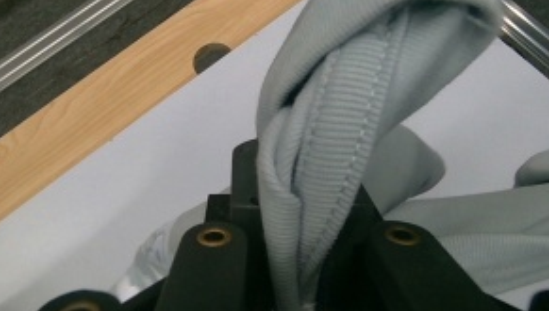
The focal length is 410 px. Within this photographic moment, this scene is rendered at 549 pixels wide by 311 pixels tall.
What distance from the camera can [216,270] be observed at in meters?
0.066

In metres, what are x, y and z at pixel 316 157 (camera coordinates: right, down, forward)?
(0.007, 0.000, 0.072)

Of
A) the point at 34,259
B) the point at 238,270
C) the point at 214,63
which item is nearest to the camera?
the point at 238,270

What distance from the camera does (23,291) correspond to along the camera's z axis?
38.0 cm

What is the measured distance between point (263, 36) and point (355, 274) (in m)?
0.409

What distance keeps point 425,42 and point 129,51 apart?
46.6cm

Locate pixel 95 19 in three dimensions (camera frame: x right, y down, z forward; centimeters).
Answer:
(-52.8, -40.0, 115.6)

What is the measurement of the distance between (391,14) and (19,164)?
0.479m

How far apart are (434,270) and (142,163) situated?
1.265ft

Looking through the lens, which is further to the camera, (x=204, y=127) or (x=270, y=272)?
(x=204, y=127)

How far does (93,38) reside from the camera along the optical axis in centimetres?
114.2

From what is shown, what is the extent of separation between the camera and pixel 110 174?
16.25 inches

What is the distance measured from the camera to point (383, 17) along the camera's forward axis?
6.8 cm

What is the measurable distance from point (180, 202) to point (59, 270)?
13.5 cm

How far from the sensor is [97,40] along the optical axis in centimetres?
114.2

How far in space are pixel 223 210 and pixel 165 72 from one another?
41.2 cm

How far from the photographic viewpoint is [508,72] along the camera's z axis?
448 mm

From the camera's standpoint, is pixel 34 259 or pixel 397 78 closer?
pixel 397 78

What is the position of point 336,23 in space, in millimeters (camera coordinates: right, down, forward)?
(10, -22, 69)

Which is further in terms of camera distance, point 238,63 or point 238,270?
point 238,63

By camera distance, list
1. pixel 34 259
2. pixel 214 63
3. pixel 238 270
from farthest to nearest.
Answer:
pixel 214 63 → pixel 34 259 → pixel 238 270

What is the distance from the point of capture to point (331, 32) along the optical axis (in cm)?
6.9

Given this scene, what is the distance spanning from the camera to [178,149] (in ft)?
1.382
